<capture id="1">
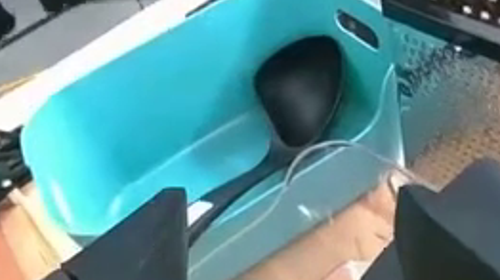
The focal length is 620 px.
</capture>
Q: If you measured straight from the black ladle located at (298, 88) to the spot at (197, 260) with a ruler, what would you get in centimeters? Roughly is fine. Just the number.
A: 20
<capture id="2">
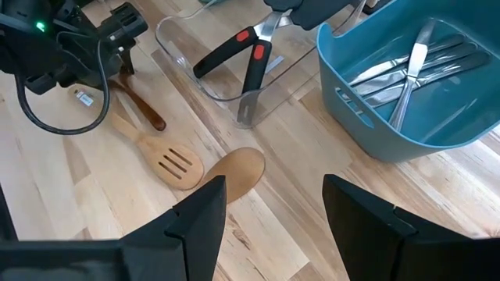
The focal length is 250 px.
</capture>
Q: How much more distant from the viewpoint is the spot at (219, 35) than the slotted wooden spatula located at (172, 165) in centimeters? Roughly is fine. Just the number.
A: 9
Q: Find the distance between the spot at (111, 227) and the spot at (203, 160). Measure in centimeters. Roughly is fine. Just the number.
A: 16
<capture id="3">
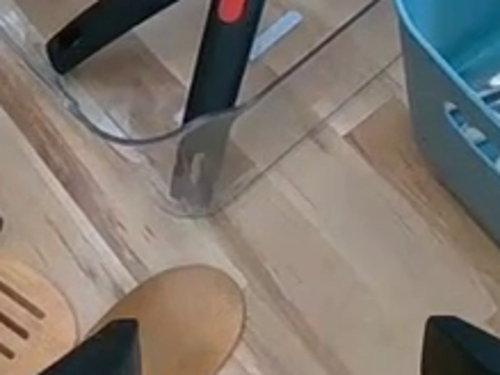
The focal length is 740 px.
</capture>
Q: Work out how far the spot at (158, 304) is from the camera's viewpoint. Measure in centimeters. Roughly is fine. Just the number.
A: 37
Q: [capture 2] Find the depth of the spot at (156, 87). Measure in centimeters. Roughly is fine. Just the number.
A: 43
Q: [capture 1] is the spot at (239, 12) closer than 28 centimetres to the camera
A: Nope
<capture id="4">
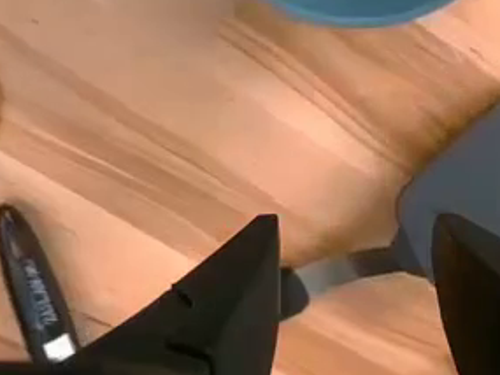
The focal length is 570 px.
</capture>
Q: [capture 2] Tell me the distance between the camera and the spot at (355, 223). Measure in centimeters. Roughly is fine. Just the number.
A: 8
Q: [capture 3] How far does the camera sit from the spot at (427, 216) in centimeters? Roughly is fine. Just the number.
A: 38
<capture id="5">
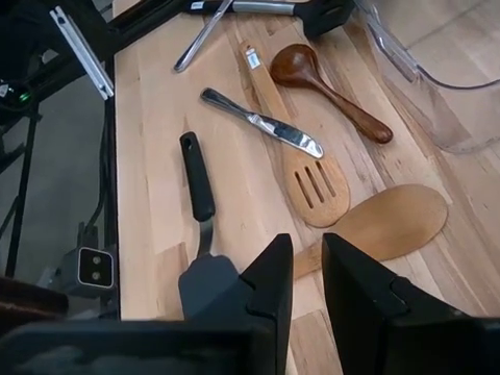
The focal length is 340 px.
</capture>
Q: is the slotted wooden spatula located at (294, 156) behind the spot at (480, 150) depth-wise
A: Yep
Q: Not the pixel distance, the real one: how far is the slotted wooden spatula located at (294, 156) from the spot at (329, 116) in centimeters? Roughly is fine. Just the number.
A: 6
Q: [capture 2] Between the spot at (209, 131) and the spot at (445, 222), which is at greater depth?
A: spot at (209, 131)
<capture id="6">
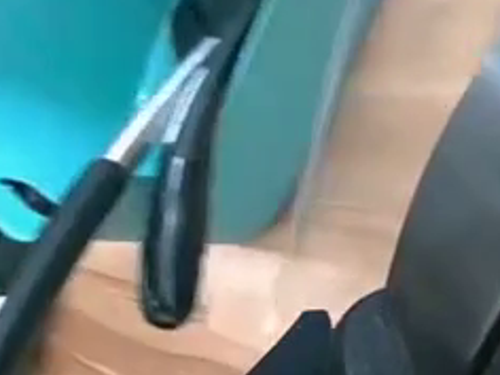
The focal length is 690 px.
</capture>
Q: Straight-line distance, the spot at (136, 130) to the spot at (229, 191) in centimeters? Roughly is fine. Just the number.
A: 6
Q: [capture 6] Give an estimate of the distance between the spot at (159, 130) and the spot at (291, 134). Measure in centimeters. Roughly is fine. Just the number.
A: 8
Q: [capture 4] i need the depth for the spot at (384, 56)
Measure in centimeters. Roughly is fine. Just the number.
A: 26
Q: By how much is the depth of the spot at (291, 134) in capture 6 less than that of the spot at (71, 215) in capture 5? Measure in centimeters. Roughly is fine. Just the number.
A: 156
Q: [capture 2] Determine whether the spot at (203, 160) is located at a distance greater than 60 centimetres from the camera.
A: Nope
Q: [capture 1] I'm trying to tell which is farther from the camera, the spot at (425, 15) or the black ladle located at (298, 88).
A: black ladle located at (298, 88)
